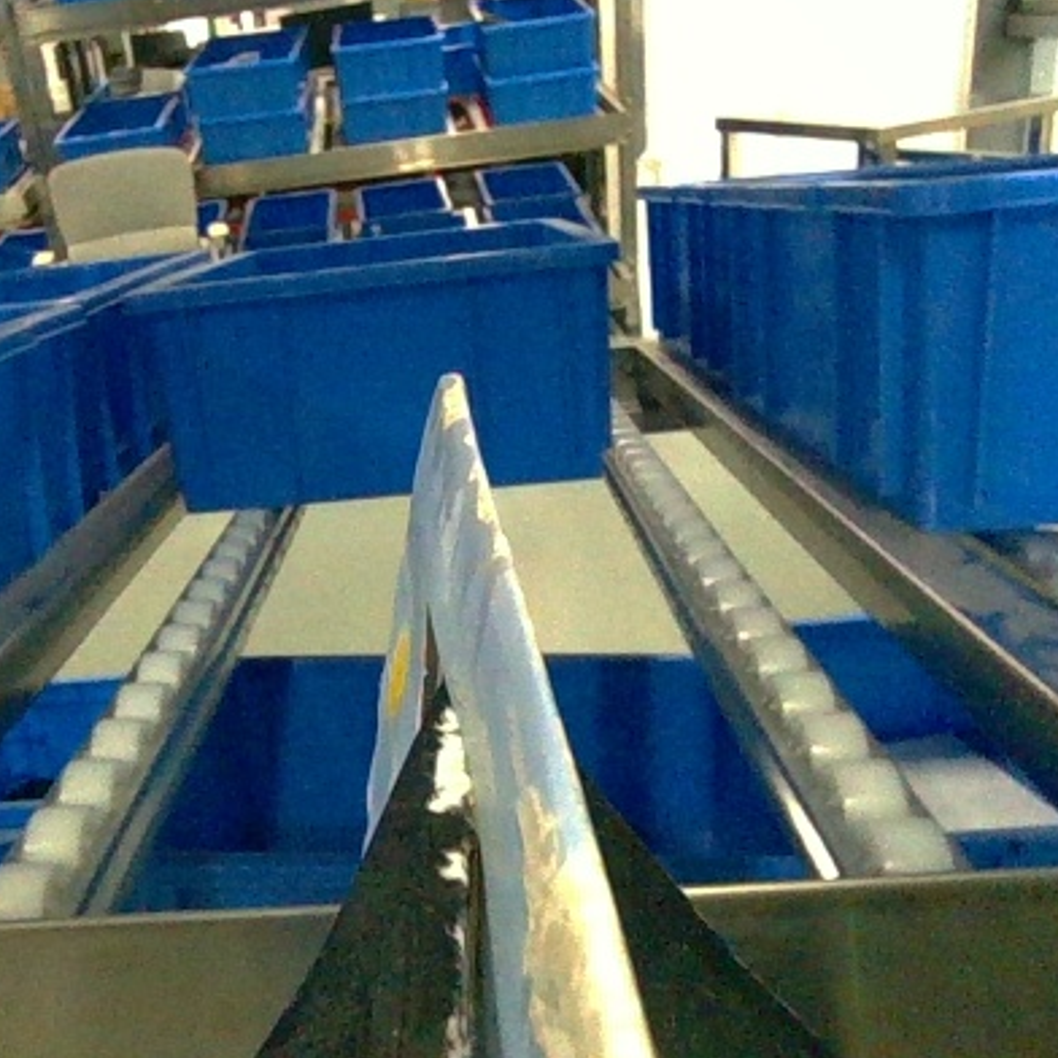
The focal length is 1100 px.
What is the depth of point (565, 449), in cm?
79.6
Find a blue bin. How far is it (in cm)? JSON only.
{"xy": [303, 360], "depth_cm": 77.6}
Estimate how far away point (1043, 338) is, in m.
0.504
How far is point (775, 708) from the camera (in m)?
0.462
